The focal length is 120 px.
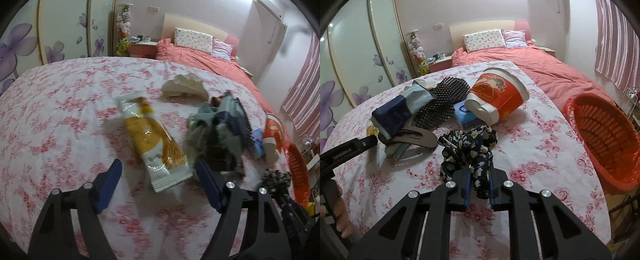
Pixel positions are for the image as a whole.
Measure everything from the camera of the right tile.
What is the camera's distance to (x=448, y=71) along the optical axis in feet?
1.288

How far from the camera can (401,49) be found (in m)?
1.474

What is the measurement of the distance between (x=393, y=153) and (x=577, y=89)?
104.1 cm

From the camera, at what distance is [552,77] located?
82.8 cm

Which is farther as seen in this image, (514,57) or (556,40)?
(556,40)

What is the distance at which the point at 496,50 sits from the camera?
1.584 m

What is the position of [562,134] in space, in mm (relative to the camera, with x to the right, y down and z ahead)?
(123, 7, 153)

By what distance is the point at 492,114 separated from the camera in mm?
156

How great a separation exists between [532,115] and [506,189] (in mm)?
150

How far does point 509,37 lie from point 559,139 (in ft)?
7.247

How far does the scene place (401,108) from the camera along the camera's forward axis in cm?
15.6

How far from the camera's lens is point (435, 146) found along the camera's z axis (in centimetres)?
16.9

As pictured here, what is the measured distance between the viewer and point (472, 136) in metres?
0.107

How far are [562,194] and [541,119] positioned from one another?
0.391 feet

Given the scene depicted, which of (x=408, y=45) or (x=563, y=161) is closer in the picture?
(x=563, y=161)

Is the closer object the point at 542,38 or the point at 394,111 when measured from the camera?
the point at 394,111

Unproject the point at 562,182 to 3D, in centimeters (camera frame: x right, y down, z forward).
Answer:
(9.5, 6.0, 10.9)

